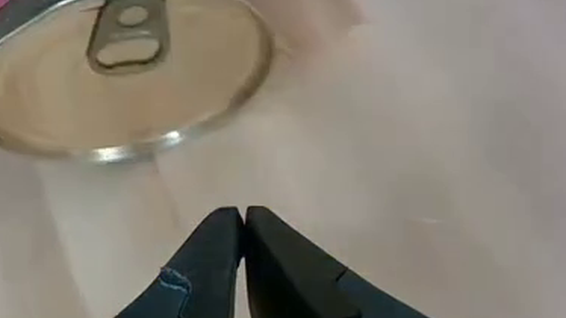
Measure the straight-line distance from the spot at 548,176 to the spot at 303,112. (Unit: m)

around 0.072 m

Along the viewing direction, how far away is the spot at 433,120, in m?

around 0.161 m

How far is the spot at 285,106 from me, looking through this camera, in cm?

around 17.0 cm

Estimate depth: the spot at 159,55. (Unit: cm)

around 11.8 cm

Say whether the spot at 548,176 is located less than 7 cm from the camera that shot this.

no

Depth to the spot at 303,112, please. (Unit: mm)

around 168 mm

